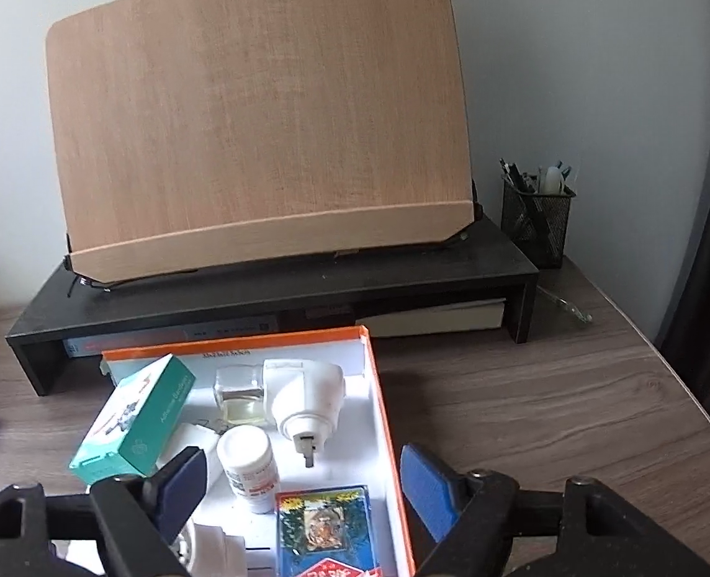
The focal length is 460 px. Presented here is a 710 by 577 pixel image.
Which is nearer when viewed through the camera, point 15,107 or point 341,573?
point 341,573

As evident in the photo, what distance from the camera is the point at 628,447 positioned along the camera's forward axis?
30.0 cm

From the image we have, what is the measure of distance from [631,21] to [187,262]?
0.64m

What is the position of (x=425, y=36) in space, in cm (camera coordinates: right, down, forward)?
(6.9, -23.2, 37.6)

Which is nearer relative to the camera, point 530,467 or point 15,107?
point 530,467

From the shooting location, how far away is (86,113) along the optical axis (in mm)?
357

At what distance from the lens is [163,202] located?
38.9 cm

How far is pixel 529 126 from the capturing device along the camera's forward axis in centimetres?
53.6

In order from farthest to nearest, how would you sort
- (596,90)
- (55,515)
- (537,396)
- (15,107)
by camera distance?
(596,90) > (15,107) > (537,396) > (55,515)

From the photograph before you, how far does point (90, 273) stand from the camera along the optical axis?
38.2 centimetres

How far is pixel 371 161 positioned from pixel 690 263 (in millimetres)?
637

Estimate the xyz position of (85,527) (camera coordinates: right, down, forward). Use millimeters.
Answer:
(-53, 46, 71)

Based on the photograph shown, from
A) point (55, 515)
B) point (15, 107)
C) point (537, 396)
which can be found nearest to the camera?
point (55, 515)

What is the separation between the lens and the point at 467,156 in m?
0.41

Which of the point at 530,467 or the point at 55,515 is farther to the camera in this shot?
the point at 530,467

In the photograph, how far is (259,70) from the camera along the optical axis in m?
0.37

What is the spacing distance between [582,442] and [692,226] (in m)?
0.57

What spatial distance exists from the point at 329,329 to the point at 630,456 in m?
0.26

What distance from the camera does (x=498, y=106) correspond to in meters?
0.52

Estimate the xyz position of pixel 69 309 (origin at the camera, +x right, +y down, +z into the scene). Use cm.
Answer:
(-26.2, 1.3, 37.1)

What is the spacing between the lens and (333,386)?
1.038 feet

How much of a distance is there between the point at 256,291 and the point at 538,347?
0.26m

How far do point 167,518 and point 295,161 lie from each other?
350 mm
